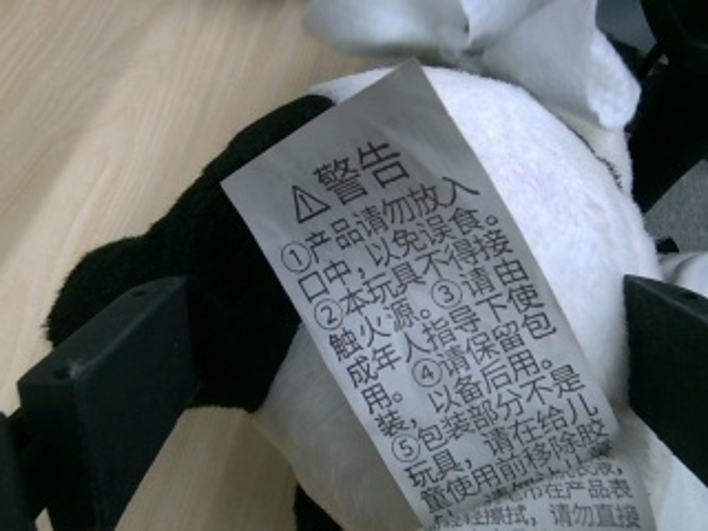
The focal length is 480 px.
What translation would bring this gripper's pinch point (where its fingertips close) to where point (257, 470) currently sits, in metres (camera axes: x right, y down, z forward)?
(-0.050, 0.076, 0.081)

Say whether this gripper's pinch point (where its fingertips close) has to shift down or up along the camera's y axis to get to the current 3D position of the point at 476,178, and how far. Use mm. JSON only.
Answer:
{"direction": "up", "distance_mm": 20}

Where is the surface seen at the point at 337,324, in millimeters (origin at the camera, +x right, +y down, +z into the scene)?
(-3, 10, 79)

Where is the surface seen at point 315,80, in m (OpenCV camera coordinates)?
(-0.022, -0.107, 0.277)

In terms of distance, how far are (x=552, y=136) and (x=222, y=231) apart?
8.0 cm

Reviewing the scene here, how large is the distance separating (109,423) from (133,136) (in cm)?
21.0

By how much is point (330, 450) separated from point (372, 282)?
1.73 inches

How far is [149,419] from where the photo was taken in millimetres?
75

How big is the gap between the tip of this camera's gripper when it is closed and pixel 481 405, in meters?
0.03

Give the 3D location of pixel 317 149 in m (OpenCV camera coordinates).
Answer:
(-0.006, -0.018, 0.075)

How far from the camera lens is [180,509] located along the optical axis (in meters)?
0.18

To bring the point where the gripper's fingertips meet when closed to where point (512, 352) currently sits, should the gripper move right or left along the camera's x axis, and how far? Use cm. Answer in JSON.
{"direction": "right", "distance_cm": 1.8}

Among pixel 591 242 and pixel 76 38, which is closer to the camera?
pixel 591 242

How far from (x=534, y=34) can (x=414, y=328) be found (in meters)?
0.09

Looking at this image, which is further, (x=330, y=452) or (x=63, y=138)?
(x=63, y=138)

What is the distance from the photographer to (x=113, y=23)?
26.5cm

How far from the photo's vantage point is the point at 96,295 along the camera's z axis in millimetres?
100

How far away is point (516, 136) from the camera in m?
0.11

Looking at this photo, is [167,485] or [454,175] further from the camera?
[167,485]

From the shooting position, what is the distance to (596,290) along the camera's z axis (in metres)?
0.09

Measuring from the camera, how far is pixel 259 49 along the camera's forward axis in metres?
0.28

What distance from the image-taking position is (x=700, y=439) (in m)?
0.07

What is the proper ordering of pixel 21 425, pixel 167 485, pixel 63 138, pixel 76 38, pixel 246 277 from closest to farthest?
1. pixel 21 425
2. pixel 246 277
3. pixel 167 485
4. pixel 63 138
5. pixel 76 38

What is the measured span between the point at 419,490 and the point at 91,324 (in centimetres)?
6.7

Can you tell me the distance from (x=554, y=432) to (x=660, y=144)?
435 millimetres

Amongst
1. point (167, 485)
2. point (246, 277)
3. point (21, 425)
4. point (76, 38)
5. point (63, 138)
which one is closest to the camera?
point (21, 425)

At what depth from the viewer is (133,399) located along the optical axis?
7.1 cm
